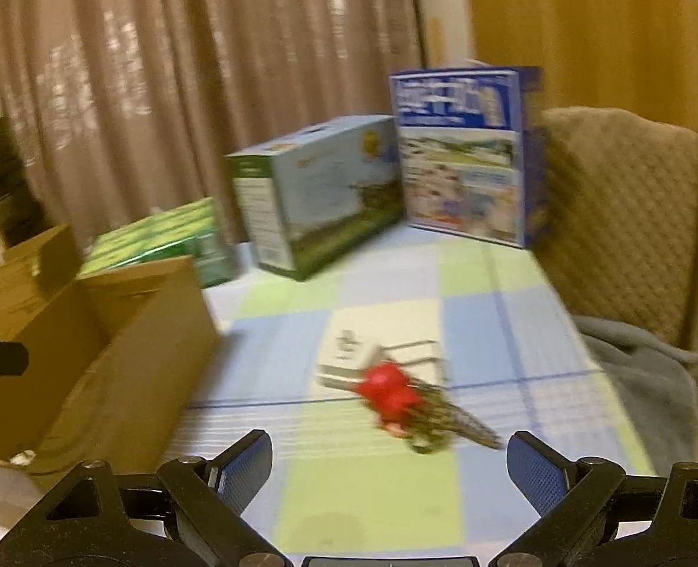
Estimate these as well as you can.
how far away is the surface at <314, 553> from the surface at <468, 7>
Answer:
About 31.2 inches.
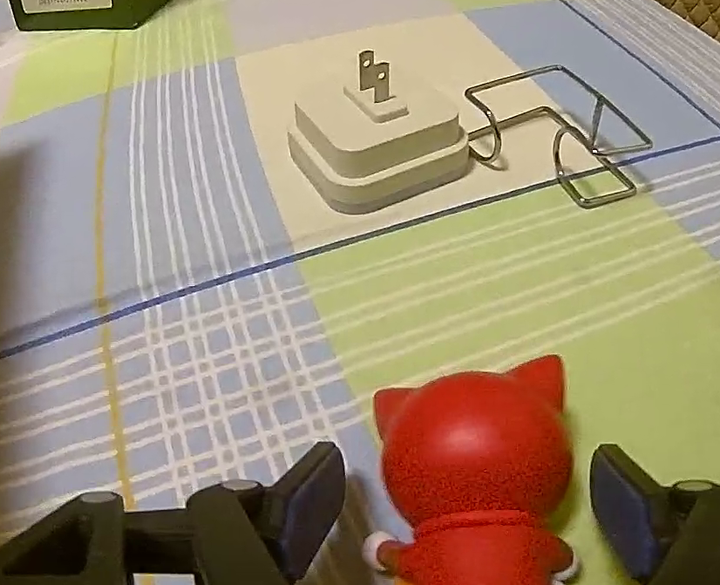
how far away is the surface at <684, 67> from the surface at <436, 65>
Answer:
About 5.9 inches.
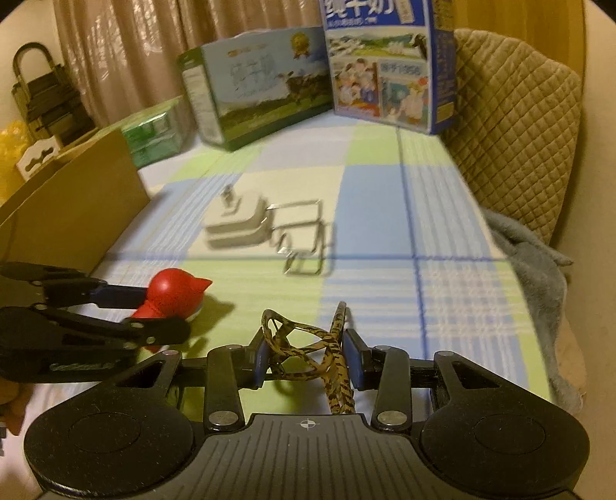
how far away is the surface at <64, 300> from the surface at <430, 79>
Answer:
About 20.4 inches.
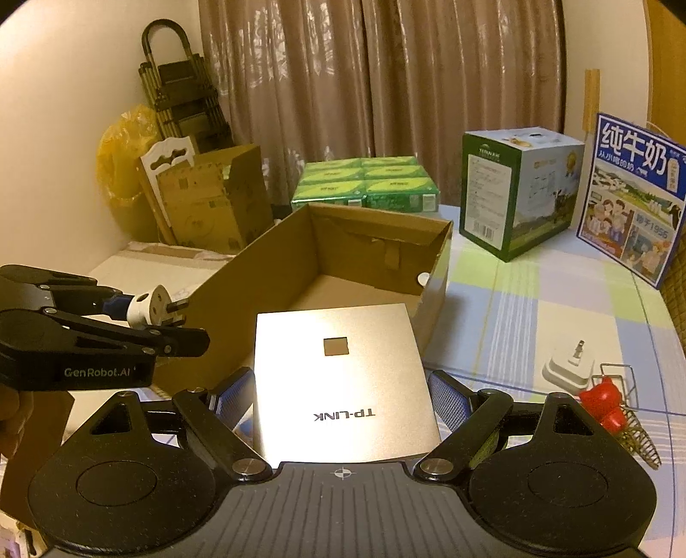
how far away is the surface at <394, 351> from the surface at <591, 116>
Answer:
About 41.8 inches.
